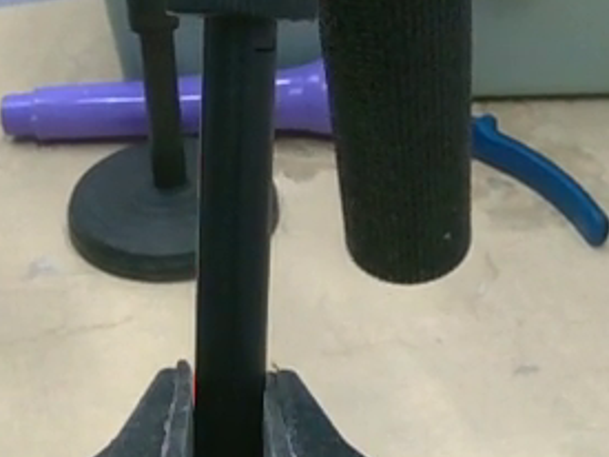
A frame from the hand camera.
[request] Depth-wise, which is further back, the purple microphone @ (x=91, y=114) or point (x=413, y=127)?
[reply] That's the purple microphone @ (x=91, y=114).
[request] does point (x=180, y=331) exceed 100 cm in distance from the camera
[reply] No.
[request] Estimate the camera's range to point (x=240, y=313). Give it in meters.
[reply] 0.124 m from the camera.
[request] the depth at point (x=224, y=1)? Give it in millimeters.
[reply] The camera is 110 mm from point (x=224, y=1).
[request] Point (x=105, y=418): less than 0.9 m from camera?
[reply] Yes.
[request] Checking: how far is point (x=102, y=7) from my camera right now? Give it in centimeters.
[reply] Close to 72.7 cm.
